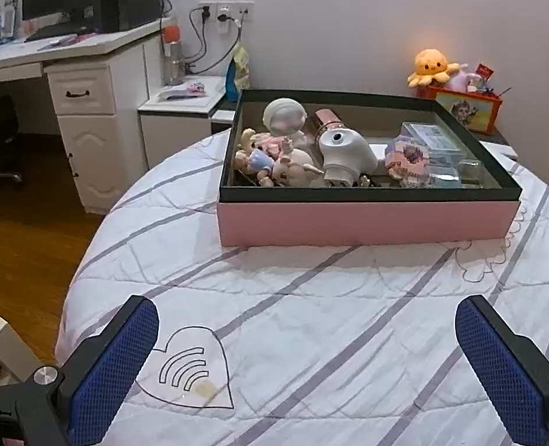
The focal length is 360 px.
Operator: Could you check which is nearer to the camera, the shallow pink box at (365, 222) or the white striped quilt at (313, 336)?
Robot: white striped quilt
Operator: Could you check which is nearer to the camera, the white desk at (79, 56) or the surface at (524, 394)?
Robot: surface at (524, 394)
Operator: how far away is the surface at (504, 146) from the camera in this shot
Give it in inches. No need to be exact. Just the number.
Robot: 46
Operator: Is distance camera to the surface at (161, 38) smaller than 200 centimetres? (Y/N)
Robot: Y
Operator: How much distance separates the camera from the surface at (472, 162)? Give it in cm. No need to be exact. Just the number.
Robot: 37
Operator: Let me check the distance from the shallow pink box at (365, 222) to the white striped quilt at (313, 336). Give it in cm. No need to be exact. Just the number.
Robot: 11
